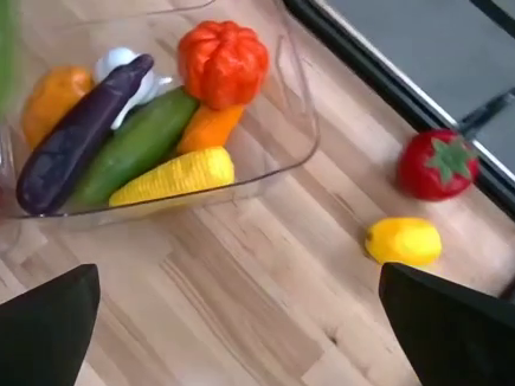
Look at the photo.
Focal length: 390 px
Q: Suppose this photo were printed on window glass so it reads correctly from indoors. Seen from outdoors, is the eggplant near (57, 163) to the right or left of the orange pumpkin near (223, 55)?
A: right
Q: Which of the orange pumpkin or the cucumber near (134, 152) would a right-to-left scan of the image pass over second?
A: the cucumber
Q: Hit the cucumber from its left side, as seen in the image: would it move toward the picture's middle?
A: yes
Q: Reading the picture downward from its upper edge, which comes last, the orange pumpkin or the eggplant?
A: the eggplant
